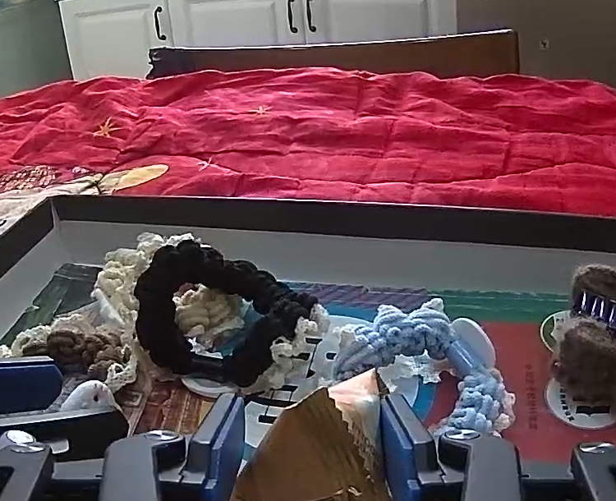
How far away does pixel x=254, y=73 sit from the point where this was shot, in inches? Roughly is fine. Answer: 22 in from the camera.
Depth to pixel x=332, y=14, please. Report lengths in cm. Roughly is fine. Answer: I'd estimate 166 cm.
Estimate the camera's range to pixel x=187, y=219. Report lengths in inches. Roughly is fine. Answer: It's 11 in away.
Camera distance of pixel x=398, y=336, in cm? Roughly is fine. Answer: I'd say 19 cm.
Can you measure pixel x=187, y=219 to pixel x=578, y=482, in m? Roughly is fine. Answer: Around 0.22 m, point to point.
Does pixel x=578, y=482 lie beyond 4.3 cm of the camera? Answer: Yes.
